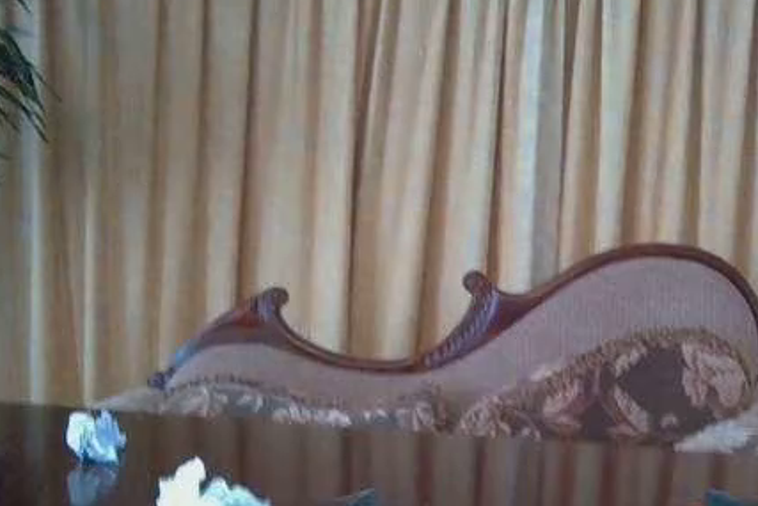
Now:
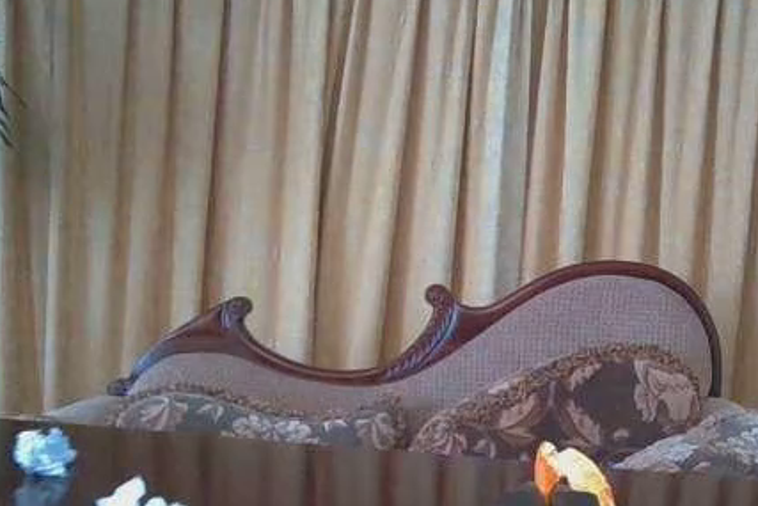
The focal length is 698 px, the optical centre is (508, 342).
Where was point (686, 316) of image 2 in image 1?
[732, 299]
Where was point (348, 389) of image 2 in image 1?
[387, 379]
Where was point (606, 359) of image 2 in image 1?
[652, 344]
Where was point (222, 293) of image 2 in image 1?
[257, 285]
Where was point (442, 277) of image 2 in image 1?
[479, 265]
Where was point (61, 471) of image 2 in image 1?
[112, 456]
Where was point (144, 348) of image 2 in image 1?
[181, 341]
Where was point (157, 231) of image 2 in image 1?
[191, 224]
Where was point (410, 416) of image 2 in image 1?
[452, 405]
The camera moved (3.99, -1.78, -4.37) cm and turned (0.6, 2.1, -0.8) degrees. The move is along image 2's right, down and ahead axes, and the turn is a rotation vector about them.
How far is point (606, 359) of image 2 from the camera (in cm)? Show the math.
Same point in image 1: (652, 344)
Lens distortion: small
With the camera's turn undone = (652, 344) rotated by (-0.6, -2.1, 0.8) degrees = (625, 353)
Parallax in x = 625 - 606 = 19 px
Pixels from centre = 625 - 508 = 117 px
Depth = (focal length × move right - pixels from centre × move ahead) / parallax = (698 × 3.99 - 117 × (-4.37)) / 19 = (2785.02 - (-511.29)) / 19 = 3296.31 / 19 = 173.5 cm
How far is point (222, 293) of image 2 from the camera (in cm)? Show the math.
Same point in image 1: (257, 285)
Lens distortion: small
With the camera's turn undone = (257, 285) rotated by (-0.6, -2.1, 0.8) degrees = (229, 288)
Parallax in x = 229 - 222 = 7 px, too small to triangulate
Depth by eye ≈ 248.4 cm
